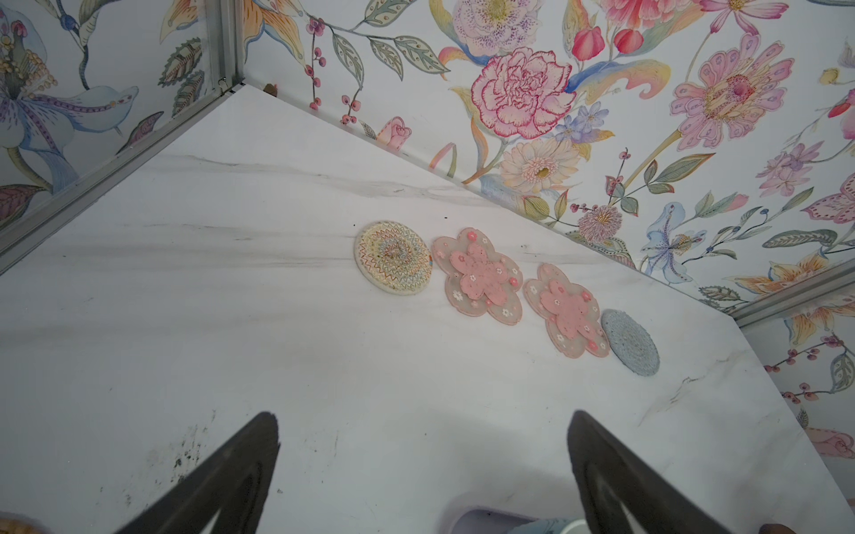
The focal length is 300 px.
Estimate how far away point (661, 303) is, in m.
0.607
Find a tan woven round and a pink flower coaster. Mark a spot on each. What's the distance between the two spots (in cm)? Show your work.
Tan woven round: at (390, 251), depth ≈ 38.3 cm
Pink flower coaster: at (485, 277), depth ≈ 43.3 cm
Gap across the image ≈ 13.6 cm
Depth gap = 43.3 - 38.3 = 5.0 cm
Distance = sqrt(gap across the image^2 + depth gap^2) = sqrt(13.6^2 + 5.0^2) = 14.5 cm
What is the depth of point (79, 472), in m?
0.185
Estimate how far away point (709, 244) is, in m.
0.639
